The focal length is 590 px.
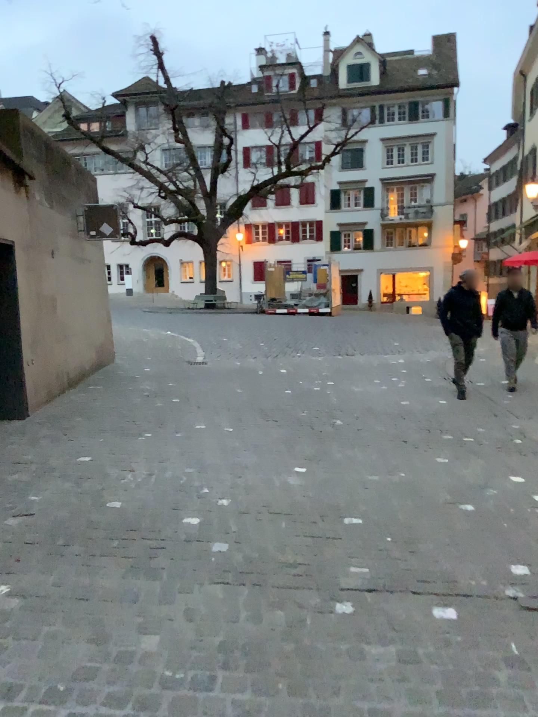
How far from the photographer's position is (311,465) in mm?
4598

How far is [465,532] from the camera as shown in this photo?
3367 mm

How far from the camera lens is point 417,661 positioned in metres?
2.17

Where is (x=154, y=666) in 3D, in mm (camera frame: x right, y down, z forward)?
(-407, 1132, 2119)

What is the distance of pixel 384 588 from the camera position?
271 cm

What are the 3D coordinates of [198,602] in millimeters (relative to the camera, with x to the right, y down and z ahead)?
(-298, 1090, 2564)

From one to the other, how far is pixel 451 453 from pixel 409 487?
95cm

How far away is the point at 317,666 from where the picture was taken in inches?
84.2

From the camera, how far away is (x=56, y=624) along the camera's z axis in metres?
2.37

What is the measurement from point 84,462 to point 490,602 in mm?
3128

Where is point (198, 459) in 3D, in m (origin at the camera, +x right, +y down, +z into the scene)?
(-0.55, 0.87, 4.71)

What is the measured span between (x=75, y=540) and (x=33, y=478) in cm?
122

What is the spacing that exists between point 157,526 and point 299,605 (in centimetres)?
112

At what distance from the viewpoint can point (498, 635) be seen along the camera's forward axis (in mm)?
2342

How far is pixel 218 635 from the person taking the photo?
2.32 metres

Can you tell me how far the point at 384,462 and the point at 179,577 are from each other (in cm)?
232

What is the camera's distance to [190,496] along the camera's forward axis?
12.8 ft
